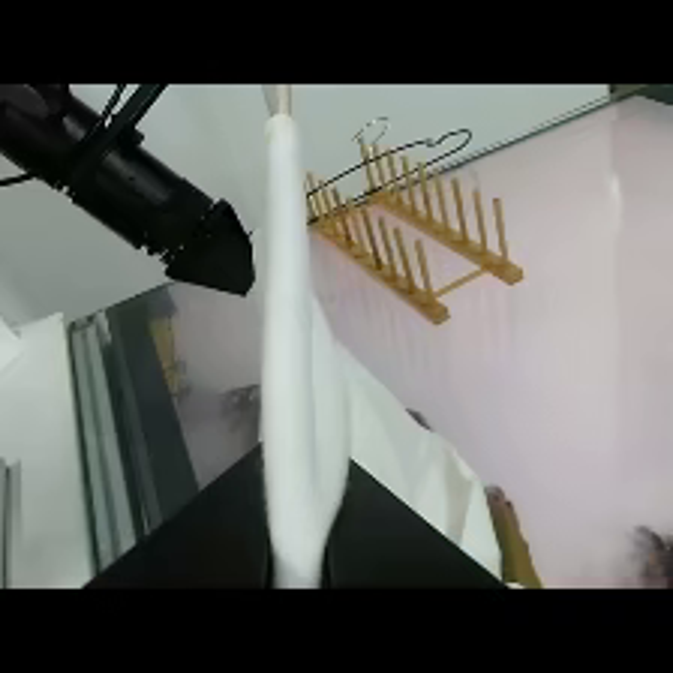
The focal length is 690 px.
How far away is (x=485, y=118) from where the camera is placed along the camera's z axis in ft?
3.78

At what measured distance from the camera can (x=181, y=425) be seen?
0.79m

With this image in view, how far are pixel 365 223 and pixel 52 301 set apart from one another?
53.0 cm

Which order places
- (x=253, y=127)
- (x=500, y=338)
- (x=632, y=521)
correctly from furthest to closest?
(x=253, y=127)
(x=500, y=338)
(x=632, y=521)

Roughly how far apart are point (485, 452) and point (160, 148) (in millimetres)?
684

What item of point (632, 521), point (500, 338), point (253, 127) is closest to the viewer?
point (632, 521)

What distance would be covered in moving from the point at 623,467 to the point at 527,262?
1.194ft

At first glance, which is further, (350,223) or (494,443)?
(350,223)

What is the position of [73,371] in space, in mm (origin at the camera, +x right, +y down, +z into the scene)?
(-304, -3, 963)

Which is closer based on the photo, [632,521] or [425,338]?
[632,521]

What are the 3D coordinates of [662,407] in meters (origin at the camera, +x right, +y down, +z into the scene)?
(0.333, 0.031, 0.622)

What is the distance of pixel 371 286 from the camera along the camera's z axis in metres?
0.93

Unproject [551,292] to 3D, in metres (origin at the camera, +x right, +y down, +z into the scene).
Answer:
(0.304, -0.094, 0.807)

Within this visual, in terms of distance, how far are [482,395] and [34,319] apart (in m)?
0.78

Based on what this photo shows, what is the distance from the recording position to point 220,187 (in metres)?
1.09

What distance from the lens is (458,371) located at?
2.428 ft

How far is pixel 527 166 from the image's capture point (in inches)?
43.08

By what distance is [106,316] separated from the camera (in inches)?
42.22

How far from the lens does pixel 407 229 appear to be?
40.89 inches

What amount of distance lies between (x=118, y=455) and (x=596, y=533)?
1.621 ft

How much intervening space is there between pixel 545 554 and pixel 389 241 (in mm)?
553

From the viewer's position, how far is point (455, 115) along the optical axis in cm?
113.7

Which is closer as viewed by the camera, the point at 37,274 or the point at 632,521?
the point at 632,521
